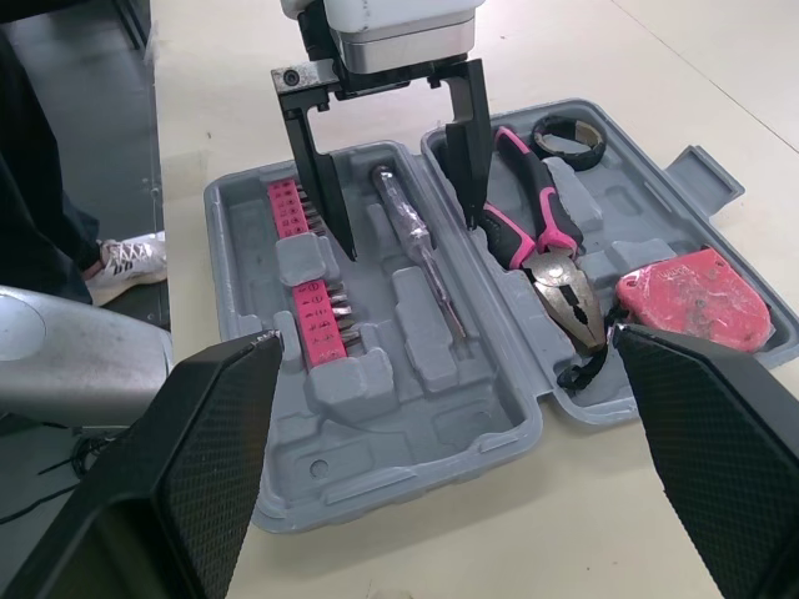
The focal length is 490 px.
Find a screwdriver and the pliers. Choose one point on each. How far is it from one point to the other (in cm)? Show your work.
Screwdriver: at (408, 225), depth ≈ 25.4 cm
Pliers: at (562, 286), depth ≈ 23.1 cm
Offset across the image ≈ 7.9 cm
Depth offset = 25.4 - 23.1 = 2.3 cm
Distance = √(offset across the image² + depth offset²) = √(7.9² + 2.3²) = 8.2 cm
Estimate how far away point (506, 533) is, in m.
0.181
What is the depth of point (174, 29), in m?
0.427
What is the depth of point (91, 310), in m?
0.386
